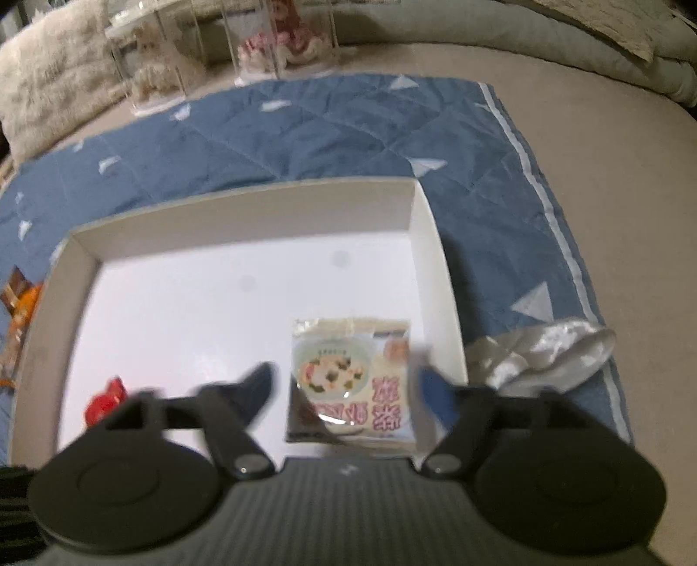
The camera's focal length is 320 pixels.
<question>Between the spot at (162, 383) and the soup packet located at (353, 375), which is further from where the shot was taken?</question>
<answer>spot at (162, 383)</answer>
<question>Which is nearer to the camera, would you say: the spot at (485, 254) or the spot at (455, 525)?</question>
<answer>spot at (455, 525)</answer>
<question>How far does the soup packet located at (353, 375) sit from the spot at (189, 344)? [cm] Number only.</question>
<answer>14.5</answer>
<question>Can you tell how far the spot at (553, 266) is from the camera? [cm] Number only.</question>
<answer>23.4</answer>
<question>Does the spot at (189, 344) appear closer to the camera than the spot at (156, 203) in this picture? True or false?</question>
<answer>true</answer>
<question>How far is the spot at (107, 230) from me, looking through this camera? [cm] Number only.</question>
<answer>23.4</answer>
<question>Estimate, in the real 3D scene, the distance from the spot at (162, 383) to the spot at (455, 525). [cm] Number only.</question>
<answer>22.4</answer>
